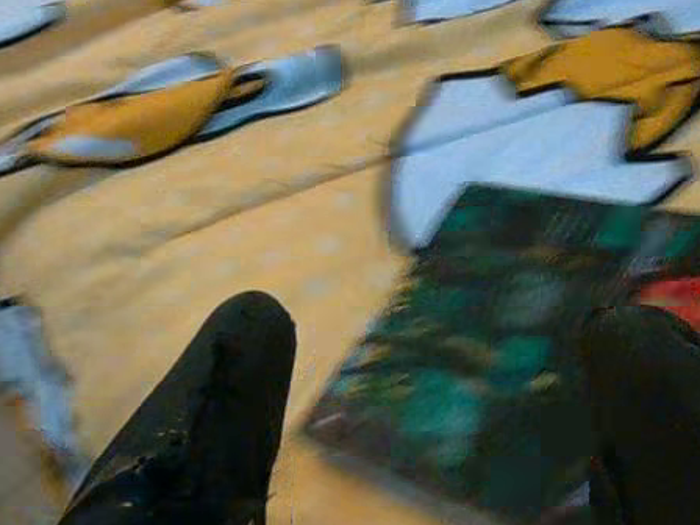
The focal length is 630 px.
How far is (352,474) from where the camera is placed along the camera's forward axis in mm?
194

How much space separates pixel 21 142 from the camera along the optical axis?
0.418 meters

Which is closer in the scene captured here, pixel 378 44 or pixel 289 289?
pixel 289 289

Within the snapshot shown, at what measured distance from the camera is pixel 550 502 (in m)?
0.164

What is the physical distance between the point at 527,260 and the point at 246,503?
172 millimetres

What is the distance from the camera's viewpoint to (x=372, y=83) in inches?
13.11

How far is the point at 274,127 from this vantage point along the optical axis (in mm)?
332

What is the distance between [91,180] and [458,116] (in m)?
0.202

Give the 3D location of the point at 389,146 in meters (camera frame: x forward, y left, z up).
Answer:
(0.297, -0.019, 0.054)

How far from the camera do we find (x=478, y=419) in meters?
0.188

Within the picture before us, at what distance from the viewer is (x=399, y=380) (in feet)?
0.682

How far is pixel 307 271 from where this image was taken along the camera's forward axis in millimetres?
262

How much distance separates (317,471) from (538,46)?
234mm

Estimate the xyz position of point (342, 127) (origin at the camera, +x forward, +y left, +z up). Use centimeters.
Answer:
(31.6, 0.3, 6.7)

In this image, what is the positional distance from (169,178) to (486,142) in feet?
0.537

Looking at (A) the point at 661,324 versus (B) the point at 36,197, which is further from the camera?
(B) the point at 36,197

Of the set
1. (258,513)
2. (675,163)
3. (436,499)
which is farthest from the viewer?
(675,163)

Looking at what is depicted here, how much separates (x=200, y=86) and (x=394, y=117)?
0.128 m

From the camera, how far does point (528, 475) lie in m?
0.172

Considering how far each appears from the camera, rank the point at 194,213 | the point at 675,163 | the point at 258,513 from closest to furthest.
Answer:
the point at 258,513, the point at 675,163, the point at 194,213

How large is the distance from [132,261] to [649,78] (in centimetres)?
25.1

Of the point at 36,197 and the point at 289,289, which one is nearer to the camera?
the point at 289,289

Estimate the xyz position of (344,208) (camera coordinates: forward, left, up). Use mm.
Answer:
(280, 2, 23)
